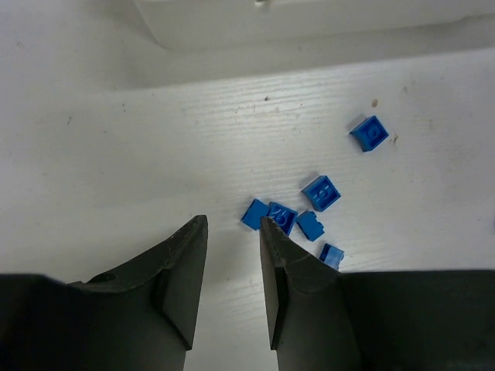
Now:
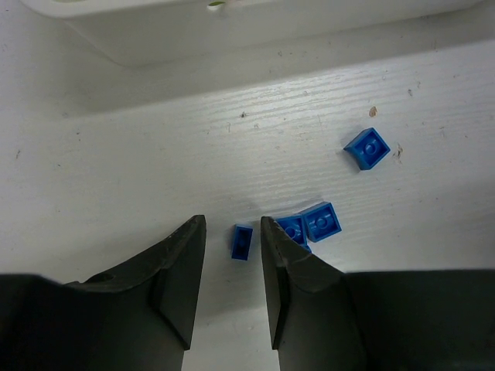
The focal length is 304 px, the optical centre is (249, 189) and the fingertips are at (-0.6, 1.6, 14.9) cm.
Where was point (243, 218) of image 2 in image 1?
[262, 187]
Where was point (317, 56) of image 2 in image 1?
[330, 53]
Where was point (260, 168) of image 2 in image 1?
[279, 145]
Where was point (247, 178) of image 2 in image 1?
[267, 153]
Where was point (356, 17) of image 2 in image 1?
[366, 22]
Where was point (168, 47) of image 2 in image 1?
[212, 35]
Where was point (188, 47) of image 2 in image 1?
[227, 37]
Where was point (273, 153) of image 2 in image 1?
[290, 133]
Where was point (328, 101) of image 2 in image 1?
[338, 92]
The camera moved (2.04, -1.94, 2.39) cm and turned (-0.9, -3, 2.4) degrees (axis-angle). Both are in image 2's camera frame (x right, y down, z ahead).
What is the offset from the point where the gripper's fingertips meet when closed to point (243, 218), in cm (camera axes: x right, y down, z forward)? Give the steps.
Match in image 1: (262, 187)
Lens distortion: small
Without the rotation = (262, 187) rotated by (0.9, 3, -2.4) degrees = (278, 181)
Disparity in y = 181 - 218 = -37 px
Pixels from centre = 181 - 189 = -8 px
Depth = (focal length × move down - pixels from centre × move ahead) / disparity = (304 × (-1.94) - (-8) × 2.39) / (-37) = (-589.76 - (-19.12)) / (-37) = -570.64 / (-37) = 15.4 cm
Right of the camera = (x - centre x) × depth / focal length = (243 - 249) × 15.4 / 304 = -0.3 cm
Down from the camera = (y - centre y) × depth / focal length = (218 - 189) × 15.4 / 304 = 1.5 cm
Offset = (right, down, depth) - fingertips = (-0.3, 1.5, 15.4) - (-0.6, 1.6, 14.9) = (0.3, -0.1, 0.5) cm
Is that point where the fingertips would close? yes
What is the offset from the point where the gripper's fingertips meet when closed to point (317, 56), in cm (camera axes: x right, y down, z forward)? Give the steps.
Match in image 1: (330, 53)
Lens distortion: small
Without the rotation = (330, 53) rotated by (0.9, 3, -2.4) degrees = (342, 41)
Disparity in x = 342 - 317 = 25 px
Pixels from centre = 342 - 249 = 93 px
Depth = (focal length × move right - pixels from centre × move ahead) / disparity = (304 × 2.04 - 93 × 2.39) / 25 = (620.16 - 222.27) / 25 = 397.89 / 25 = 15.9 cm
Right of the camera = (x - centre x) × depth / focal length = (317 - 249) × 15.9 / 304 = 3.6 cm
Down from the camera = (y - centre y) × depth / focal length = (56 - 189) × 15.9 / 304 = -7.0 cm
Offset = (right, down, depth) - fingertips = (3.6, -7.0, 15.9) - (-0.6, 1.6, 14.9) = (4.2, -8.6, 1.0) cm
Is that point where the fingertips would close? no
